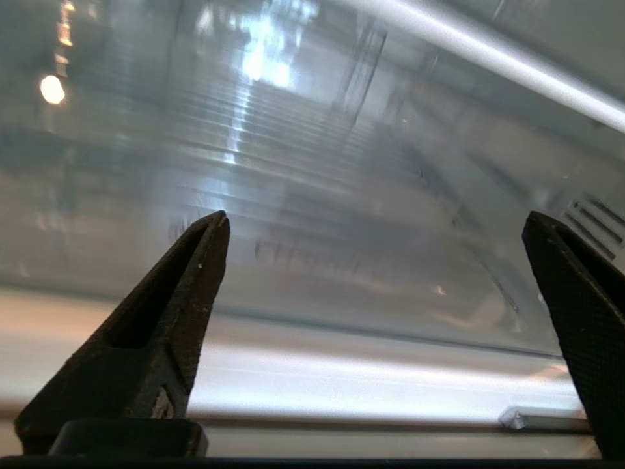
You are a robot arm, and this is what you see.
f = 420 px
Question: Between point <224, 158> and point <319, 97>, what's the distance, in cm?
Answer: That's roughly 4.6 cm.

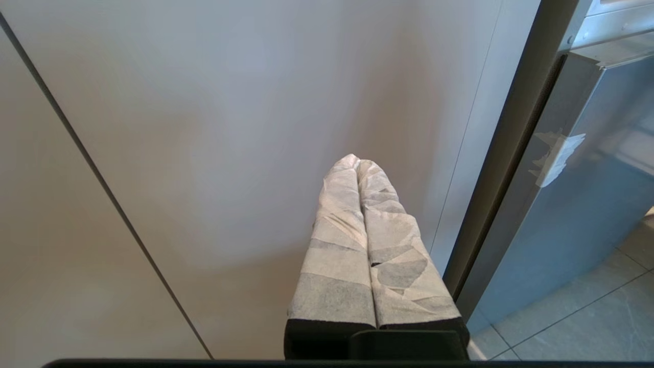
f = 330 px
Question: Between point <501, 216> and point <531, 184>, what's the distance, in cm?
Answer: That's roughly 10.4 cm.

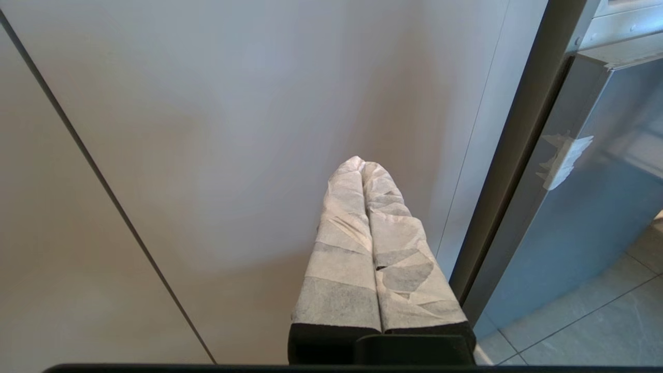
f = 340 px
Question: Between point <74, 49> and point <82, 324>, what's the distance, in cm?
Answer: That's roughly 34.7 cm.

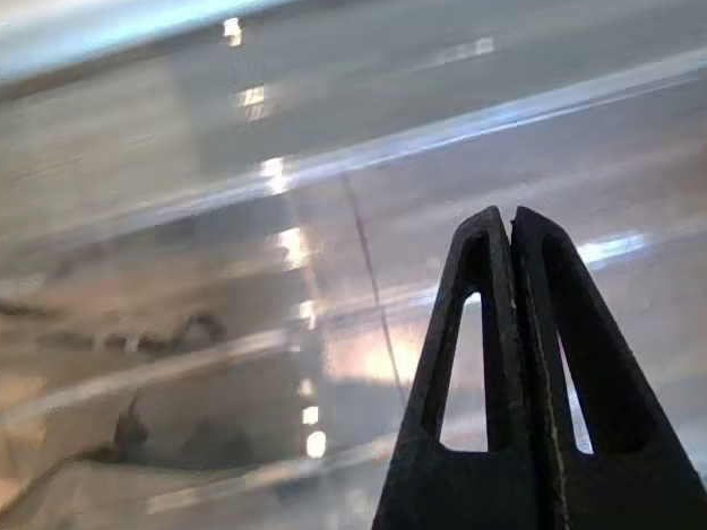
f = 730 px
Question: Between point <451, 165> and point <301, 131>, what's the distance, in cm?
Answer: That's roughly 6.3 cm.

